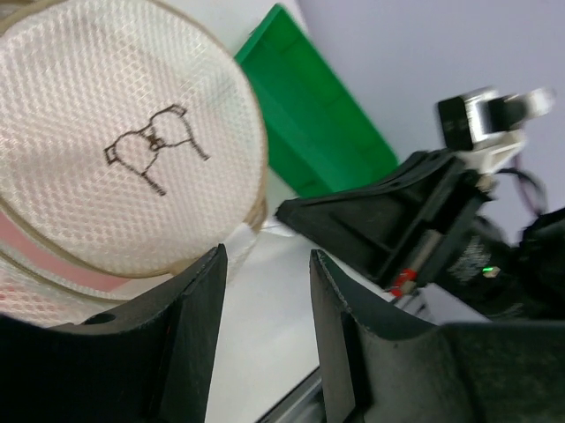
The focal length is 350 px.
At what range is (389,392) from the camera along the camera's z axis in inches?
2.03

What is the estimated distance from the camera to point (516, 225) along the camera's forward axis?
588 millimetres

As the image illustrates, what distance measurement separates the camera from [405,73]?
0.661 metres

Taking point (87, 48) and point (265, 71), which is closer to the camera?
point (87, 48)

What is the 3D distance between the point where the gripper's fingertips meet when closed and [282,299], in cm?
29.4

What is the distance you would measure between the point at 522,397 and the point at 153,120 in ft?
0.656

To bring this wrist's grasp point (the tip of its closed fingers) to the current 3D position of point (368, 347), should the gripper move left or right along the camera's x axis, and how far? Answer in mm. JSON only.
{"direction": "right", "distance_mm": 19}

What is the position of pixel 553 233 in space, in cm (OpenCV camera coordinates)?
(17.4, 1.3, 21.8)

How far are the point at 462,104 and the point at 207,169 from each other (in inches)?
7.35

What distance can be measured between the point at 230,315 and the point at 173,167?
0.715ft

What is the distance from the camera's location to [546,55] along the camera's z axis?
526 mm

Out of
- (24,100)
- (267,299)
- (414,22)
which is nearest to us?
(24,100)

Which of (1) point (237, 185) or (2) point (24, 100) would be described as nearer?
(2) point (24, 100)

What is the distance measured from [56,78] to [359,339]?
18.7 centimetres

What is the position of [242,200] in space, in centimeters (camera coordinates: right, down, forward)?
(-2.4, -0.8, 21.7)

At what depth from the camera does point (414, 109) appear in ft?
2.175

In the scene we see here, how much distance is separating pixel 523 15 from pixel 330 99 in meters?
0.321

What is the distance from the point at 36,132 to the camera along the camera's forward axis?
16.1 centimetres

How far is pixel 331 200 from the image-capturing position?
230 mm

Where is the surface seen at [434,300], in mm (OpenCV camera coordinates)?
(317, 178, 709)

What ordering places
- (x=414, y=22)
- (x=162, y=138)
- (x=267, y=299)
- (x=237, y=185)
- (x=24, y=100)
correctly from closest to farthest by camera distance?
(x=24, y=100), (x=162, y=138), (x=237, y=185), (x=267, y=299), (x=414, y=22)

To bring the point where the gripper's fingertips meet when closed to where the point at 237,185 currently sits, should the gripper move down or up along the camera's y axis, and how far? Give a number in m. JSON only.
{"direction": "up", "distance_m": 0.035}

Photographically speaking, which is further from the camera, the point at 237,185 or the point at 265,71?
the point at 265,71

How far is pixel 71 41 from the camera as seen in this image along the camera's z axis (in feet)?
0.570

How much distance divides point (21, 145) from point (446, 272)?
0.830 ft

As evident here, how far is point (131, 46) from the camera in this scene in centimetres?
18.9

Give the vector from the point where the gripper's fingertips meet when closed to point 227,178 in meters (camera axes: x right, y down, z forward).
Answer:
(-0.027, -0.040, 0.064)
